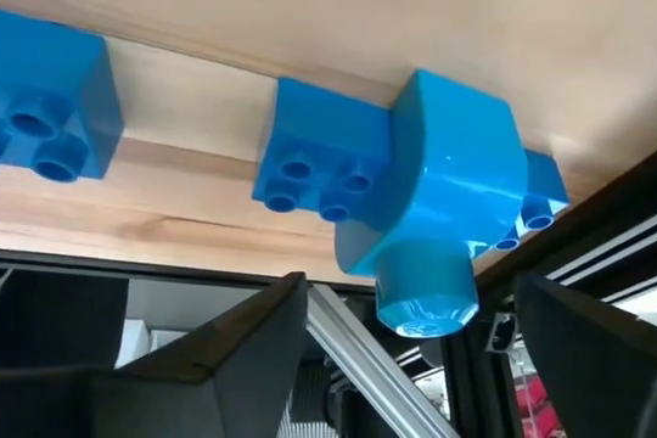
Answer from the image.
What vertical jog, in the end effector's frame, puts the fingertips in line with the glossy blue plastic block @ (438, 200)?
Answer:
A correction of 0.027 m up.
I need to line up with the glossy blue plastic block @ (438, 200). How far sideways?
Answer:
Approximately 0.003 m to the right.
